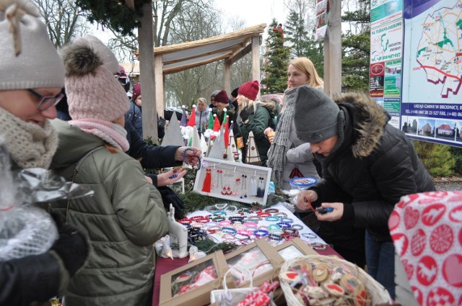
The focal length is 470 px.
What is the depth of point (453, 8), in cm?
236.7
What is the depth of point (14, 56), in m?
1.21
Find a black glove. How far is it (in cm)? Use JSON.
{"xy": [71, 248], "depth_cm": 124.2}
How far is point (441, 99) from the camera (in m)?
2.54
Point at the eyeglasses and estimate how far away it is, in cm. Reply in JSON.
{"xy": [46, 100], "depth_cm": 128.0}
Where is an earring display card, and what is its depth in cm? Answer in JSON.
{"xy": [233, 181], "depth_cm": 279.5}
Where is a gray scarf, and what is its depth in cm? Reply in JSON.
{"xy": [282, 137], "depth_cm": 298.0}
